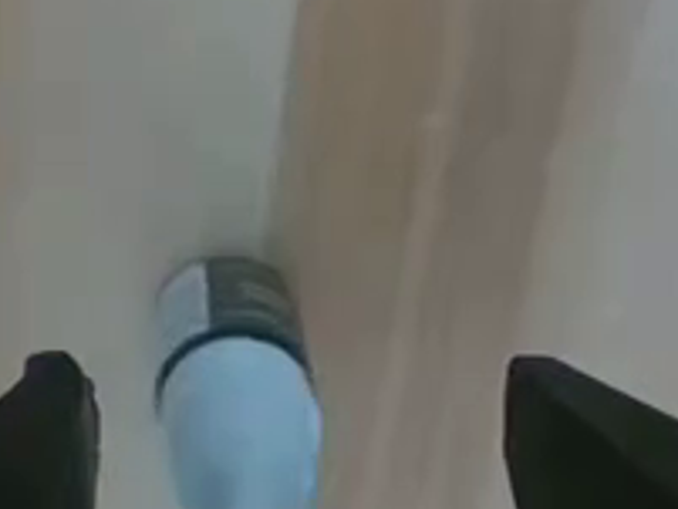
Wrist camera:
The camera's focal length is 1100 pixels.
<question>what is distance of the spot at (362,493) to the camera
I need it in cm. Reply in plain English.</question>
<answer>The camera is separated from the spot at (362,493) by 16.7 centimeters.</answer>
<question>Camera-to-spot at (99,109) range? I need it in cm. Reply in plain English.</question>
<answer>The z-distance from the camera to the spot at (99,109) is 14.1 centimeters.</answer>
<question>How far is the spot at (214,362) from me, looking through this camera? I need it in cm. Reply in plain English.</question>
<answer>Measured from the camera, the spot at (214,362) is 12.3 centimeters away.</answer>
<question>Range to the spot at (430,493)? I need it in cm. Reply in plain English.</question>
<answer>The z-distance from the camera to the spot at (430,493) is 16.9 centimeters.</answer>
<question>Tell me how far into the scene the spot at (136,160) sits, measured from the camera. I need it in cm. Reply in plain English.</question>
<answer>Looking through the camera, the spot at (136,160) is about 14.4 centimeters away.</answer>
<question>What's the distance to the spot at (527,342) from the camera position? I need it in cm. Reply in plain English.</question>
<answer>Measured from the camera, the spot at (527,342) is 16.1 centimeters away.</answer>
